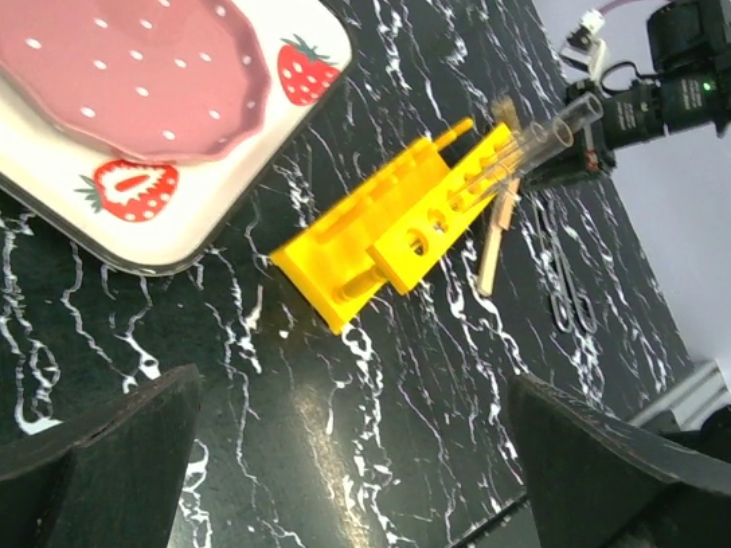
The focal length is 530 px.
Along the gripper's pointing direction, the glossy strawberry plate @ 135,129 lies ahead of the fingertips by 0.237 metres.
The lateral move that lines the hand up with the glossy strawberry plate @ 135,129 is 0.152 metres left.
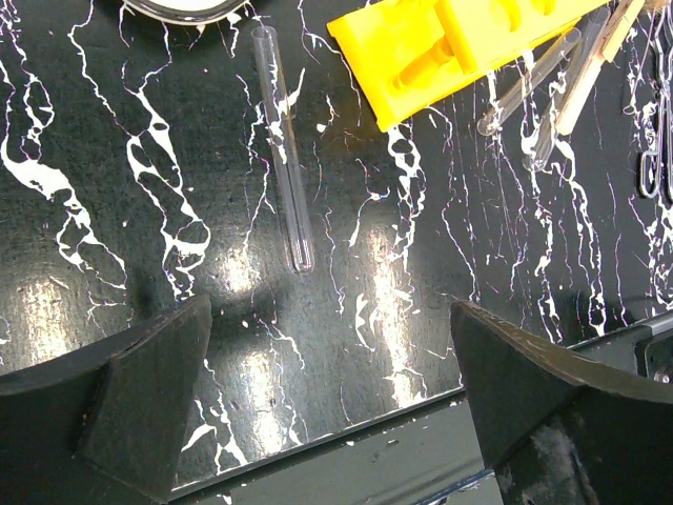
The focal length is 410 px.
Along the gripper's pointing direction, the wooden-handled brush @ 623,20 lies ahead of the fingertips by 0.332 metres.
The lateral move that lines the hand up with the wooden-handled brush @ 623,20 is 0.265 metres right.
